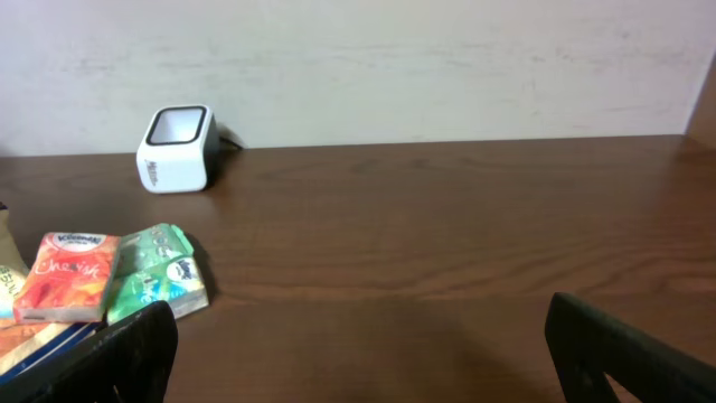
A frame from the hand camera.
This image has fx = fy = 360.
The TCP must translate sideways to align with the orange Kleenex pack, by 8.3 inches to the left.
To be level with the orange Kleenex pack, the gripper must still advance 5.3 inches.
